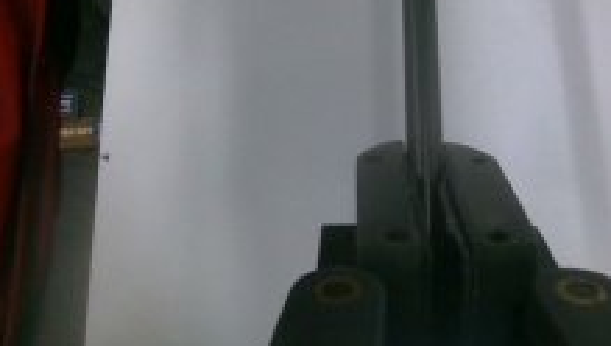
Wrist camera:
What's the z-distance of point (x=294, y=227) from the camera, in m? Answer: 0.158 m.
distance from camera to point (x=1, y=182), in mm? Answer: 223 mm.
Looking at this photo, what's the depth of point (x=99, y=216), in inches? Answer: 6.9 in.
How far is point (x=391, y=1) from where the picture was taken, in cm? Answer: 15.8 cm.
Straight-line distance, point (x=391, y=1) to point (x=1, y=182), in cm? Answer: 15.2 cm.
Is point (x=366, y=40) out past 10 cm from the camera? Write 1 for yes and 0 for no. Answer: 1
